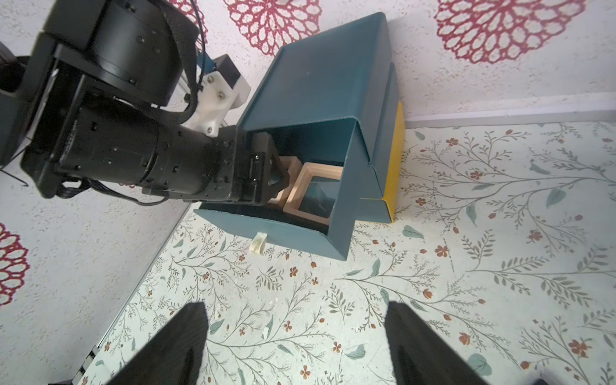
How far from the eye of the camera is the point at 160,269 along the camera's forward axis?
60.0 cm

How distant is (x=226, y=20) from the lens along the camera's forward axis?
51.3 cm

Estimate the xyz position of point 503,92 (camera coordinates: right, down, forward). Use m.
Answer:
(0.340, -0.165, 0.439)

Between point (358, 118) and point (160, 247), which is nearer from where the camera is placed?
point (358, 118)

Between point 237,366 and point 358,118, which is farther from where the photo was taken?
point 237,366

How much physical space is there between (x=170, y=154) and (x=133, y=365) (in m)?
0.16

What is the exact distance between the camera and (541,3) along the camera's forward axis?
1.093ft

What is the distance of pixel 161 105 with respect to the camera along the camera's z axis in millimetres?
176

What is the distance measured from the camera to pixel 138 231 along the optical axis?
0.67 m

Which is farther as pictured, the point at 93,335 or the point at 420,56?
the point at 93,335

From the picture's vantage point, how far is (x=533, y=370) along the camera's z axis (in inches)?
10.91

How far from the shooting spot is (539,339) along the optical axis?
0.941ft

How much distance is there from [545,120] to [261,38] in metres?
0.54

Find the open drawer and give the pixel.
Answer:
(300,239)

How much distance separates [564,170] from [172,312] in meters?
0.70

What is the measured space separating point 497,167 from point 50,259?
2.928 feet

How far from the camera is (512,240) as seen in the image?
341mm

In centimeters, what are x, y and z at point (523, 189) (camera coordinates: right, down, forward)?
(30.6, -0.6, 36.7)
